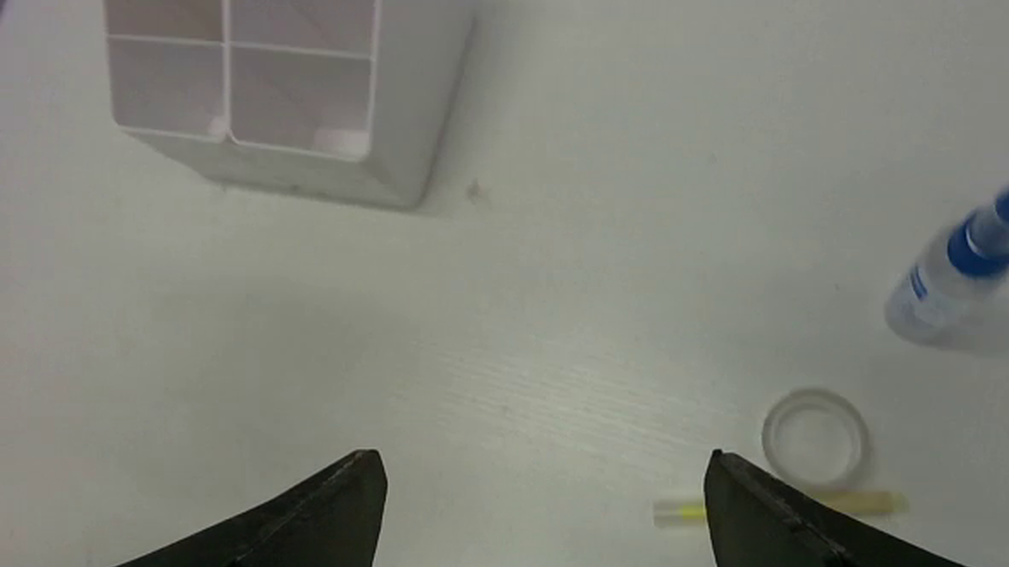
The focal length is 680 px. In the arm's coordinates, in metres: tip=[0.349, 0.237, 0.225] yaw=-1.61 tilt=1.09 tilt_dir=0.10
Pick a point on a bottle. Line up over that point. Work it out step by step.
Bottle: at (960, 274)
Spot straight below the gripper: (655, 497)
Error right in the image ≈ 0.129 m
Error up in the image ≈ 0.079 m
Image right, in the arm's axes = (cos(yaw), sin(yaw)) = (cos(-1.61), sin(-1.61)) = (-0.039, -0.999)
Image up, in the arm's axes = (-sin(yaw), cos(yaw)) = (0.999, -0.039)
Move = error right × image right + error up × image up = 0.129 × (-0.039, -0.999) + 0.079 × (0.999, -0.039) = (0.074, -0.132) m
Target = tip + move = (0.349, 0.237) + (0.074, -0.132) = (0.423, 0.105) m
Distance to move = √(0.074² + (-0.132)²) = 0.151 m
Lined up to begin with (within 0.02 m)? 0.151 ≥ 0.02, so no
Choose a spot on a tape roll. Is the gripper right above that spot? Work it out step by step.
Tape roll: at (815, 438)
Spot straight below the gripper: (655, 497)
Error right in the image ≈ 0.081 m
Error up in the image ≈ 0.028 m
Image right, in the arm's axes = (cos(yaw), sin(yaw)) = (cos(-1.61), sin(-1.61)) = (-0.039, -0.999)
Image up, in the arm's axes = (-sin(yaw), cos(yaw)) = (0.999, -0.039)
Move = error right × image right + error up × image up = 0.081 × (-0.039, -0.999) + 0.028 × (0.999, -0.039) = (0.025, -0.082) m
Target = tip + move = (0.349, 0.237) + (0.025, -0.082) = (0.374, 0.155) m
Distance to move = √(0.025² + (-0.082)²) = 0.086 m
Lined up (within 0.02 m)? 0.086 ≥ 0.02, so no
